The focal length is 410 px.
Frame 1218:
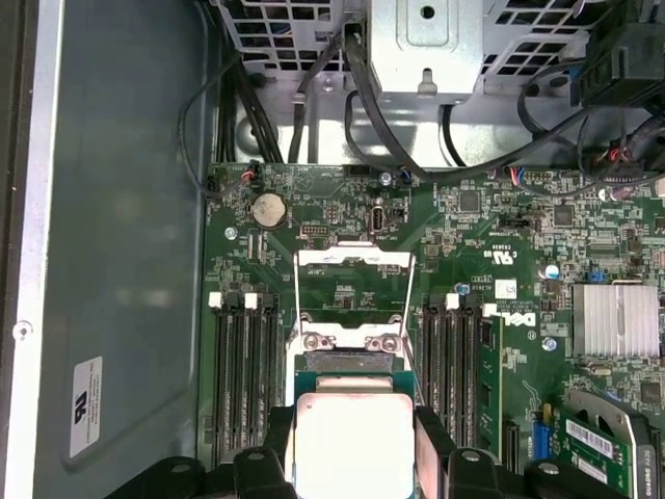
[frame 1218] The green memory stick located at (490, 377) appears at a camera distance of 22.5 cm.
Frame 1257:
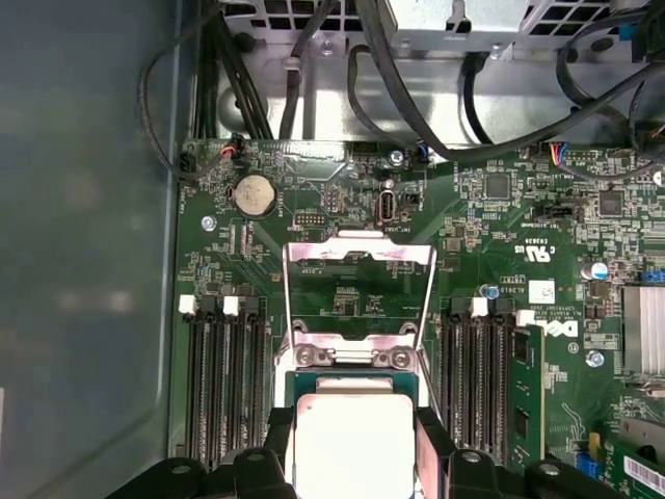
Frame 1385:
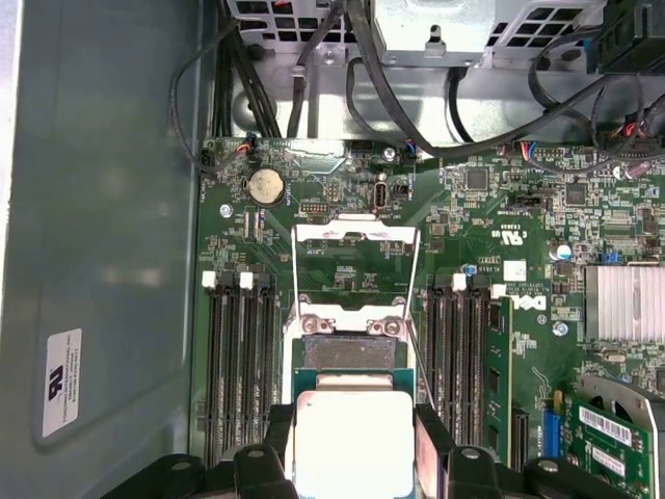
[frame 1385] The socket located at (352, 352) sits 16.5 cm from the camera.
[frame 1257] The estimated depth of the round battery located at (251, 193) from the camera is 20.3 cm.
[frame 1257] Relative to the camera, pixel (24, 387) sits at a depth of 11.2 cm.
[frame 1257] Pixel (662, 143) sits 20.3 cm from the camera.
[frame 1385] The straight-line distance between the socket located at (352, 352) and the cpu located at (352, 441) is 3.3 cm.
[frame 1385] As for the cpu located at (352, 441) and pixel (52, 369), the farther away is the cpu located at (352, 441).
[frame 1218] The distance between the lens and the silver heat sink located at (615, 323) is 23.7 cm.
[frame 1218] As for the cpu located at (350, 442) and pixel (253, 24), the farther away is pixel (253, 24).
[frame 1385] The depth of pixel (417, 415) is 14.3 cm.
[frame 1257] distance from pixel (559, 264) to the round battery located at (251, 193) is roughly 15.8 cm
